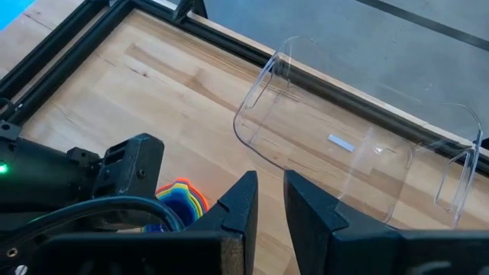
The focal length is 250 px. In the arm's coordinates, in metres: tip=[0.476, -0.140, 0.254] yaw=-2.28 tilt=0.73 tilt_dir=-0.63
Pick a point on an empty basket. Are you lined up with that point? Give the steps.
Empty basket: pixel (359, 153)
Going straight down, the gripper lands at: (268, 216)
Error right in the image ≈ 0.142 m
Error up in the image ≈ 0.093 m
Image right, in the arm's axes = (cos(yaw), sin(yaw)) = (cos(-2.28), sin(-2.28)) = (-0.651, -0.759)
Image up, in the arm's axes = (-sin(yaw), cos(yaw)) = (0.759, -0.651)
Move = error right × image right + error up × image up = 0.142 × (-0.651, -0.759) + 0.093 × (0.759, -0.651) = (-0.022, -0.168) m
Target = tip + move = (0.476, -0.140) + (-0.022, -0.168) = (0.454, -0.308) m
Length of the move = √((-0.022)² + (-0.168)²) = 0.169 m
Lined up (within 0.02 m)? 0.169 ≥ 0.02, so no
